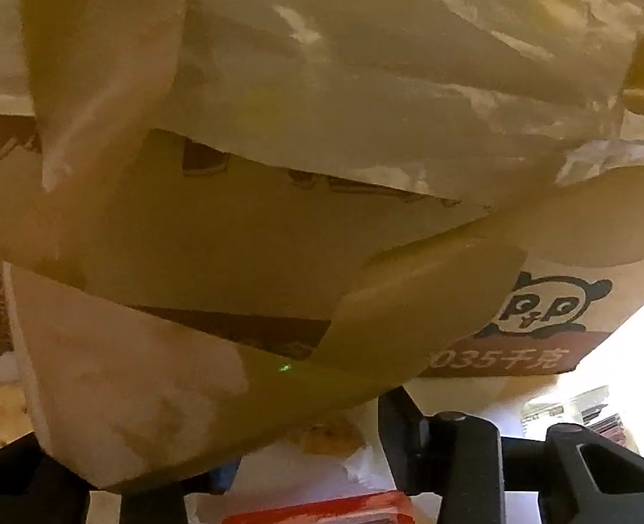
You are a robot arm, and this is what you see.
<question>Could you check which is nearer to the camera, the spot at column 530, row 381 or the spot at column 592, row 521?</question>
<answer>spot at column 592, row 521</answer>
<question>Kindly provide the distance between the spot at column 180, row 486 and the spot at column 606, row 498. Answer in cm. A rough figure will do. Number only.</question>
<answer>7</answer>
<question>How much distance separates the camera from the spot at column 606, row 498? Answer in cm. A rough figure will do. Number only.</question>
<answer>7</answer>
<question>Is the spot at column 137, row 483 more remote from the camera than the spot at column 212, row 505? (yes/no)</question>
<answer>No</answer>
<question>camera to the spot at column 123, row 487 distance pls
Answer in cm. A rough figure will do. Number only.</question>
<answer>7</answer>
